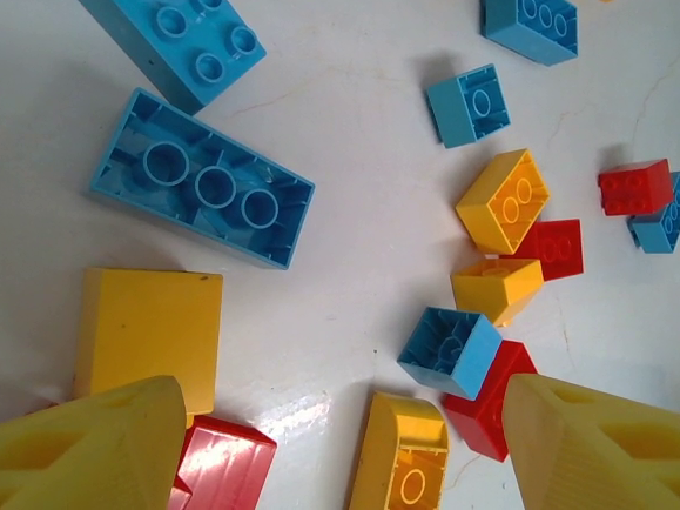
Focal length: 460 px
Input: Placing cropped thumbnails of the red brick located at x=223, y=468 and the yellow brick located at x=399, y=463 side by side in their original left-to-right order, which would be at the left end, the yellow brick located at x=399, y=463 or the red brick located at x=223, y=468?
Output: the red brick
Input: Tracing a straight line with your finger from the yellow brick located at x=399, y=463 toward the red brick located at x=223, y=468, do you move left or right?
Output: left
